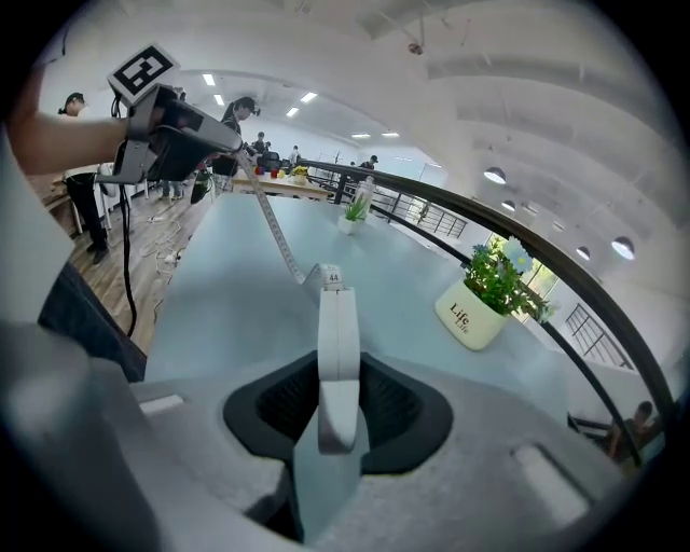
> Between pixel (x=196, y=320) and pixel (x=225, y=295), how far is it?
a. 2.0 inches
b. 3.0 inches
a. 2.0 inches
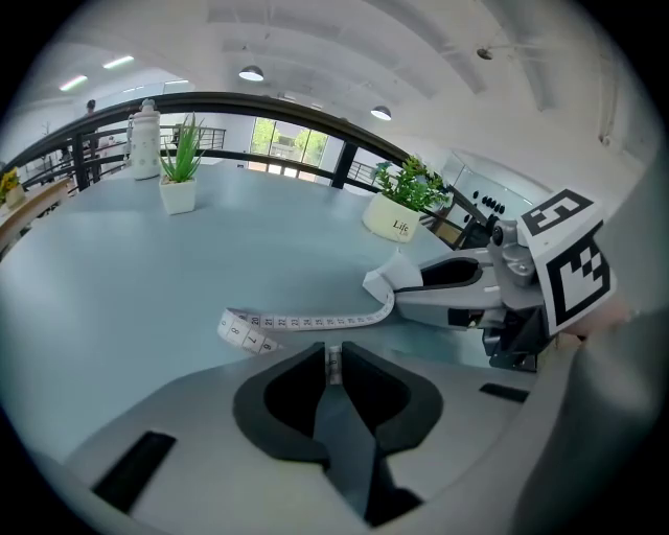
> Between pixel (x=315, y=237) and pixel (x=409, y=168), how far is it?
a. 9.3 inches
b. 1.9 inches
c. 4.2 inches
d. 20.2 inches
a. 9.3 inches
